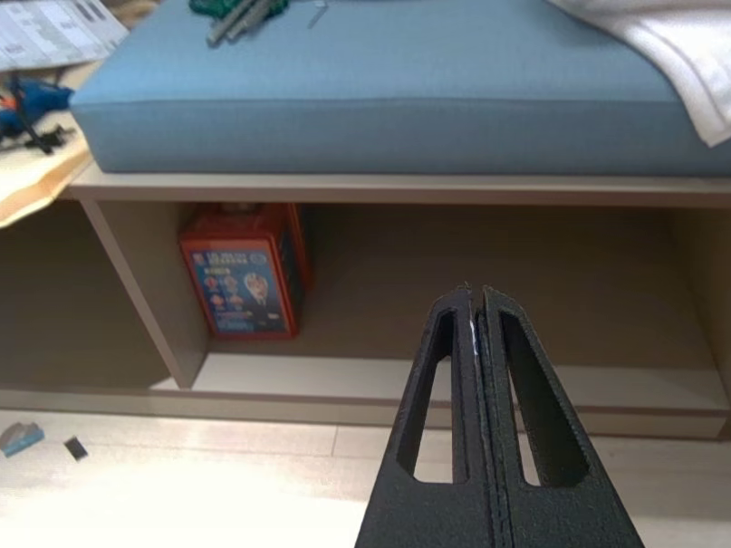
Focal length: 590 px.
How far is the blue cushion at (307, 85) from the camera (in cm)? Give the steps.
Physical size ~ 57.6 cm
Edge pixels: (84, 84), (672, 88)
Size in pixels = sqrt((672 - 84)**2 + (88 - 84)**2) = 588 px
Depth = focal length * physical size / size in pixels = 590 * 57.6 / 588 = 57.8 cm
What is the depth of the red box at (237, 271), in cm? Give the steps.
Physical size ~ 16.3 cm
Edge pixels: (190, 273), (301, 270)
Size in pixels = sqrt((301 - 190)**2 + (273 - 270)**2) = 111 px
Depth = focal length * physical size / size in pixels = 590 * 16.3 / 111 = 86.6 cm
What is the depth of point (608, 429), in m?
0.86
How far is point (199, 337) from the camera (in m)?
0.89
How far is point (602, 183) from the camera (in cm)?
59.3
